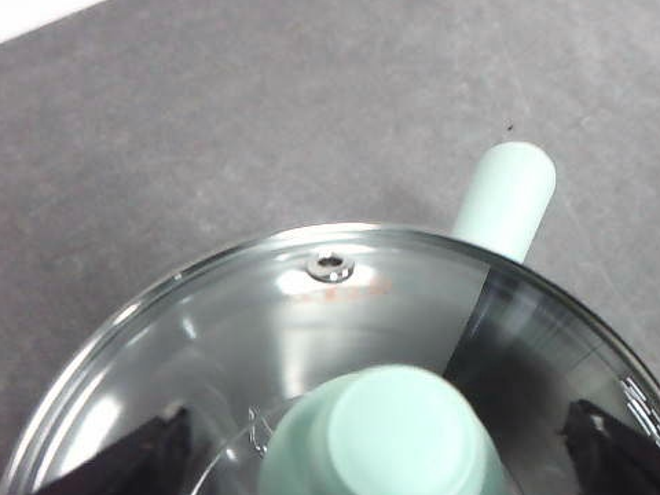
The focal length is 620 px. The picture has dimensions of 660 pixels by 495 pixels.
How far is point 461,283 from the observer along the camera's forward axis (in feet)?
0.595

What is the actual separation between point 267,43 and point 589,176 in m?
0.248

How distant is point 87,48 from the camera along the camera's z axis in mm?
454

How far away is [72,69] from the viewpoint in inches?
17.34

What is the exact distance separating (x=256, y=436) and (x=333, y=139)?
276 millimetres

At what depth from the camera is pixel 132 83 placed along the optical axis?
0.435 meters

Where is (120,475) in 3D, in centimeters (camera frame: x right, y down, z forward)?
(-3.2, 3.5, 9.7)

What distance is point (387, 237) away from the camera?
0.599 feet

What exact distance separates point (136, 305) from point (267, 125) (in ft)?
0.898

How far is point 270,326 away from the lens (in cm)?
17.5

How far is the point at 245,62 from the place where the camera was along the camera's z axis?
456 mm

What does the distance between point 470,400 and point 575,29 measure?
42.4cm

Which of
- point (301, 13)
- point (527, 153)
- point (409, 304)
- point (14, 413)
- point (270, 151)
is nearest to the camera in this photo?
point (409, 304)

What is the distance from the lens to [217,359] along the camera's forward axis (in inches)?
6.67

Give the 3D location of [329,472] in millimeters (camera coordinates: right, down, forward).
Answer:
(0, 38, 105)

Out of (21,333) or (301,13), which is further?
(301,13)

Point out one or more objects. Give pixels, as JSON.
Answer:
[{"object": "glass lid", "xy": [343, 315]}]

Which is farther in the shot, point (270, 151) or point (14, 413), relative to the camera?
point (270, 151)
